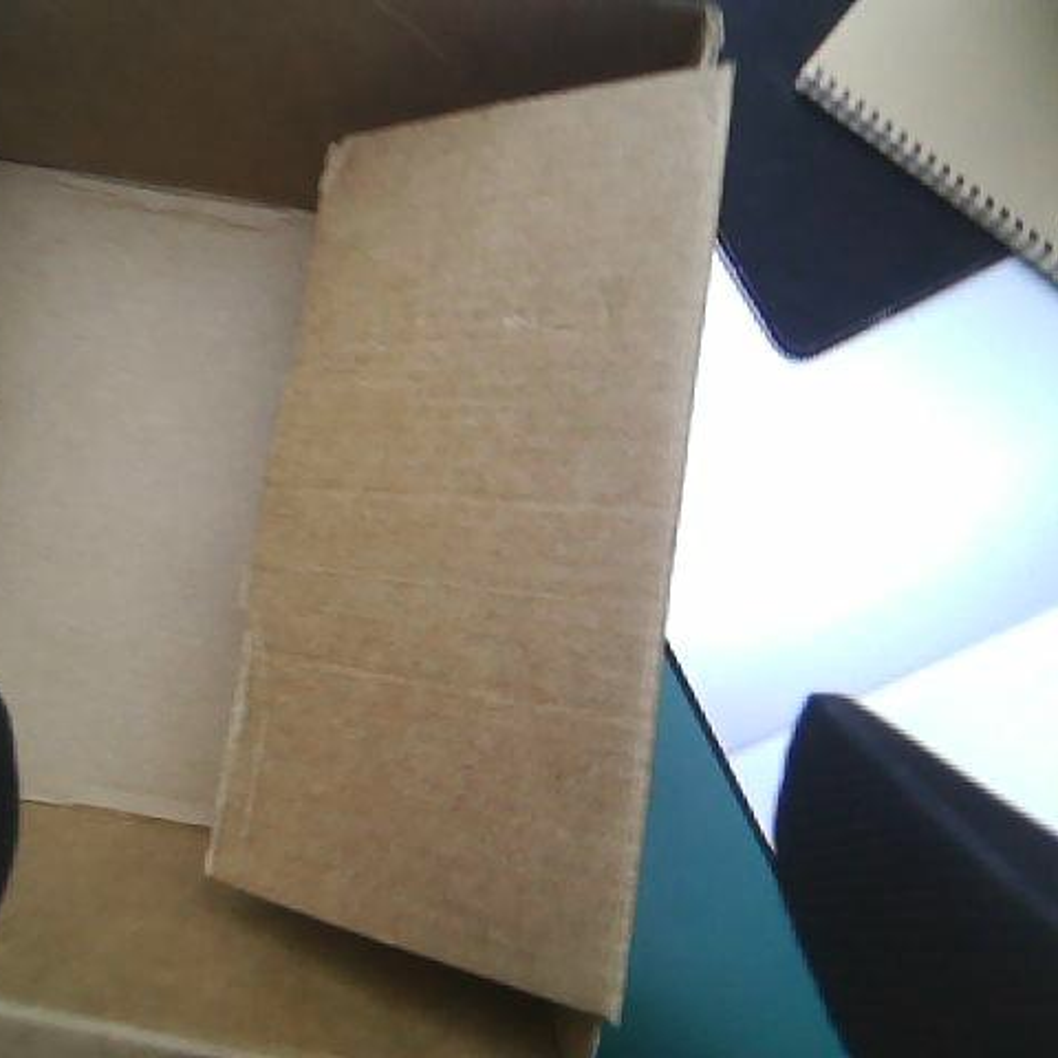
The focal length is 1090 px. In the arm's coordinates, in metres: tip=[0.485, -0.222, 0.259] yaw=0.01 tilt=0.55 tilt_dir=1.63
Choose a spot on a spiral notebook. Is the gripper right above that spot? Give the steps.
Spiral notebook: at (986, 133)
Spot straight below the gripper: (409, 712)
Gap right in the picture ≈ 0.224 m
Gap up in the picture ≈ 0.229 m
Picture right, in the arm's axes = (cos(yaw), sin(yaw)) = (cos(0.01), sin(0.01)) = (1.000, 0.010)
Picture up, in the arm's axes = (-sin(yaw), cos(yaw)) = (-0.010, 1.000)
Move = gap right · picture right + gap up · picture up = 0.224 · (1.000, 0.010) + 0.229 · (-0.010, 1.000) = (0.222, 0.231) m
Target = tip + move = (0.485, -0.222) + (0.222, 0.231) = (0.707, 0.009) m
Length of the move = √(0.222² + 0.231²) = 0.320 m
Lined up (within 0.02 m)? 0.320 ≥ 0.02, so no
